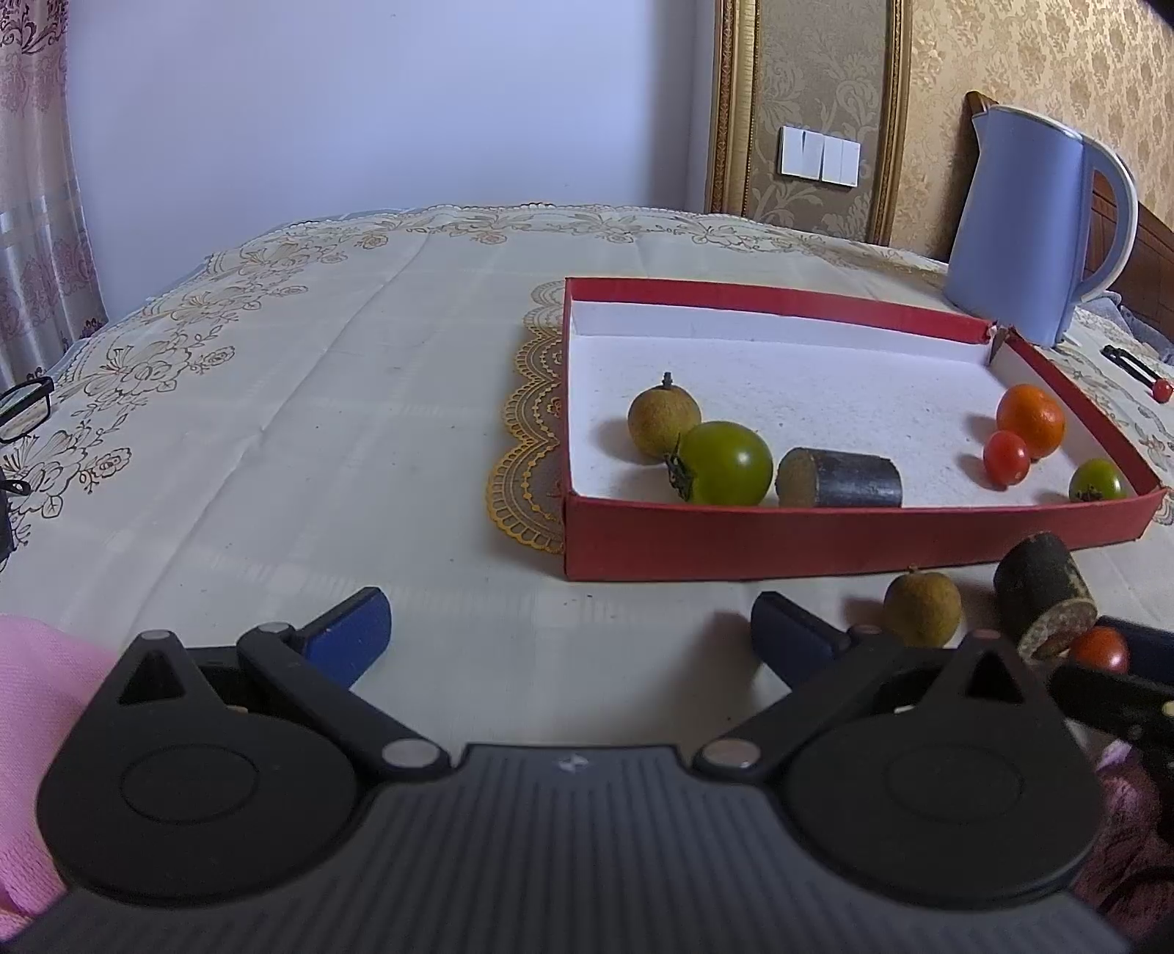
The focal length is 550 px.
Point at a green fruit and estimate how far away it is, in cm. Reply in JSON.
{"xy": [723, 465], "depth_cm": 17.0}
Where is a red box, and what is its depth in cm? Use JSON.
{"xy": [654, 538], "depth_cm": 15.4}
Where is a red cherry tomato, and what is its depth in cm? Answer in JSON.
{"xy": [1004, 455], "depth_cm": 20.0}
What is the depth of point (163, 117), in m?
0.637
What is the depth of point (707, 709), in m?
0.131
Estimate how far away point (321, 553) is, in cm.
17.4
